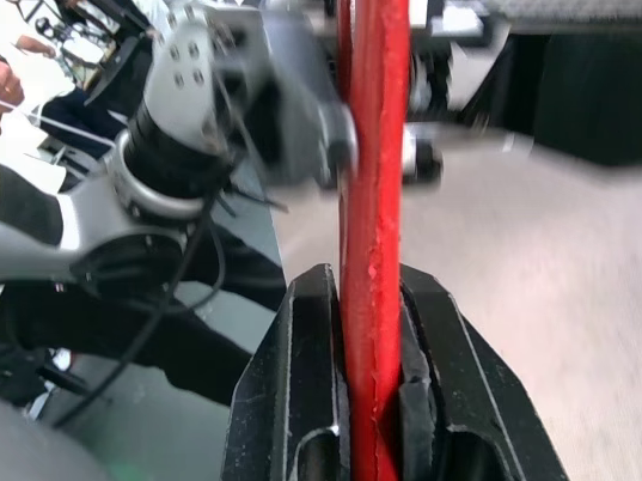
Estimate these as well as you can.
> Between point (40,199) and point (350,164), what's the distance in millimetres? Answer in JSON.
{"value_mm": 259}
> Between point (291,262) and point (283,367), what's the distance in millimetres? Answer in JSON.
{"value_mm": 241}
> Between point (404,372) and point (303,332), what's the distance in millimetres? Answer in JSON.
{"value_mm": 16}
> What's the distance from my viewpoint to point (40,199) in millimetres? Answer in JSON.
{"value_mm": 260}
